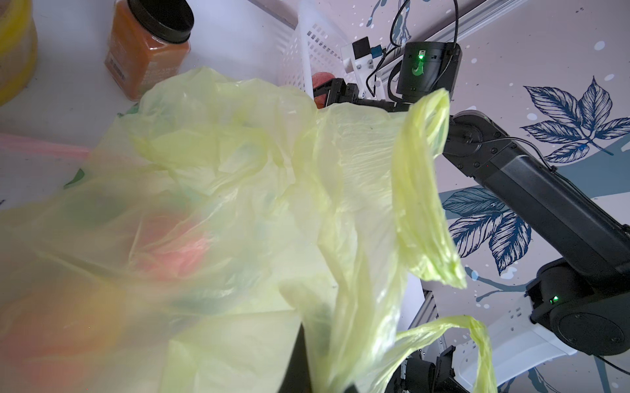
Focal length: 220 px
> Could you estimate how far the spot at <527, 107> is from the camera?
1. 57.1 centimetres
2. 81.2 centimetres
1
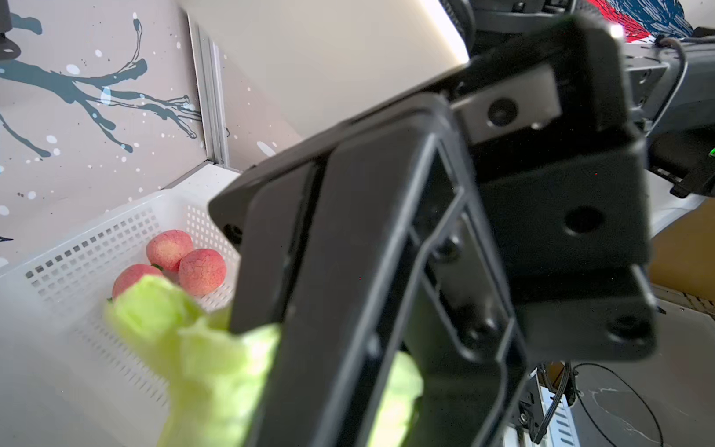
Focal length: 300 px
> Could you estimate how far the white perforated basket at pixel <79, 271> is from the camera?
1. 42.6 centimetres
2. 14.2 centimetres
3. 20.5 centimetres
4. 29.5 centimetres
1
